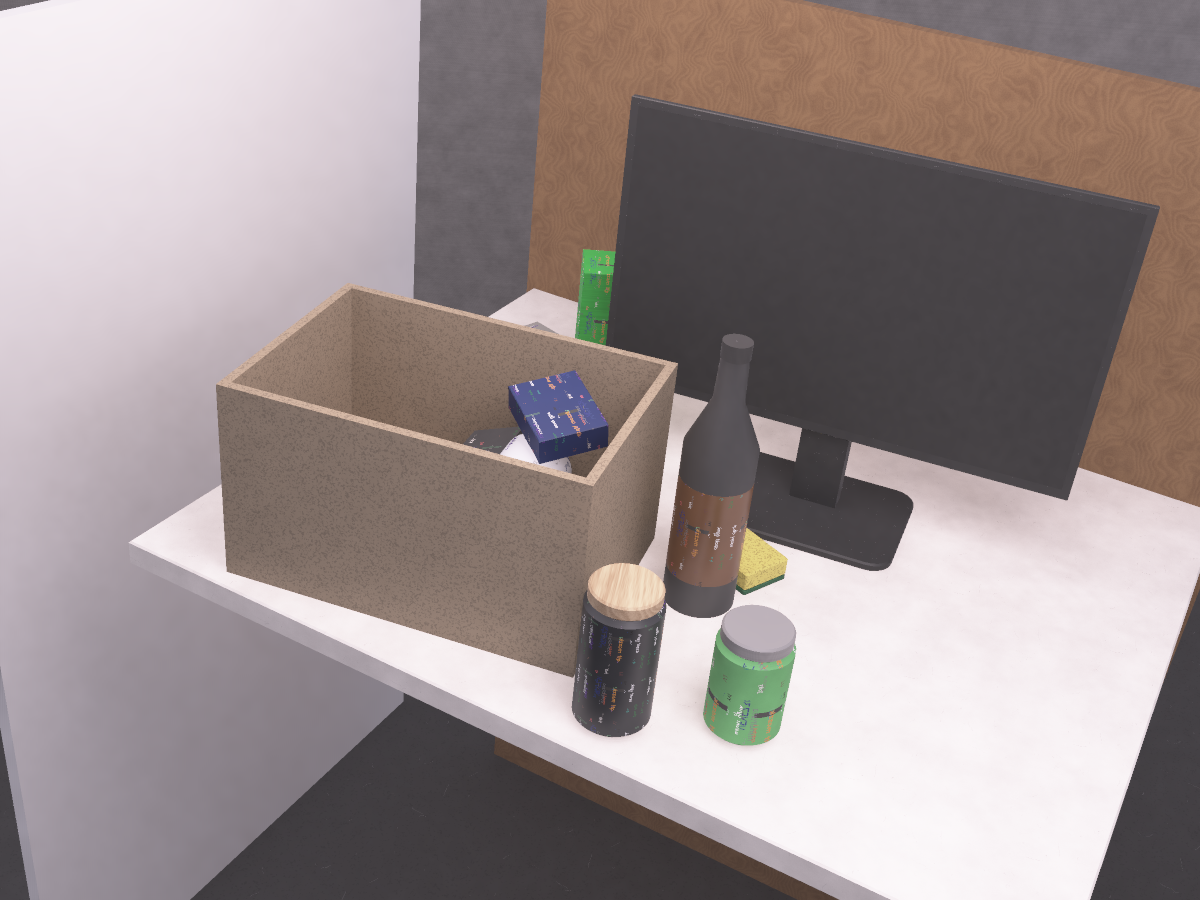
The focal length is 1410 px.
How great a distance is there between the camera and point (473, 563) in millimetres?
1331

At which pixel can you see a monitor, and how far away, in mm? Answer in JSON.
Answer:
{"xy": [871, 309], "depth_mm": 1495}

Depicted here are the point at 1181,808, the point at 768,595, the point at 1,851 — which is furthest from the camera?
the point at 1181,808

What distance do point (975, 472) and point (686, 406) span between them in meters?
0.425

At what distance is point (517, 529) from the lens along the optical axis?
1.294m

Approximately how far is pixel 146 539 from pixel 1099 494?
1120 mm

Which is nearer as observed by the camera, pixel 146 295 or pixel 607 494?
pixel 607 494

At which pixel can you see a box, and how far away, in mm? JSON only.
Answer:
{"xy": [558, 416], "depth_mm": 1402}

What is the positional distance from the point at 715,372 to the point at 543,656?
0.420 m

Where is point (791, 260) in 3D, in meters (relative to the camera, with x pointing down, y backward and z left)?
(-0.202, -1.504, -0.204)

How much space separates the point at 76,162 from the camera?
5.073 ft

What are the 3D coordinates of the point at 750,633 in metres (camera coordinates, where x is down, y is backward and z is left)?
(0.163, -1.254, -0.134)

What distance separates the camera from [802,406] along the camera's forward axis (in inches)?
62.20

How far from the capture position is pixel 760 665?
124.4 centimetres

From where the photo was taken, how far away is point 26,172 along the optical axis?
1.491 m

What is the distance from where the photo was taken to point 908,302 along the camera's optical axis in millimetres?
1476

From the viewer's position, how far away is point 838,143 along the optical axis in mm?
1427

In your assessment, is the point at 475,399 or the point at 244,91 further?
the point at 244,91

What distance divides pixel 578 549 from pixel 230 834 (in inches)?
50.42
